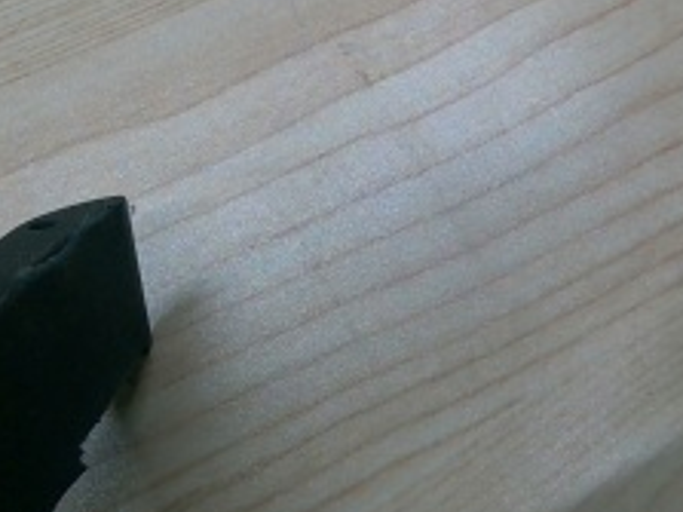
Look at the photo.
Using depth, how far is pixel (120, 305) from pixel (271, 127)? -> 42 millimetres
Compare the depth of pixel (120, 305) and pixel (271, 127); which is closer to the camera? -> pixel (120, 305)
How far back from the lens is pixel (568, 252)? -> 99 millimetres
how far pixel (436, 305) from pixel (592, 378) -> 25 millimetres
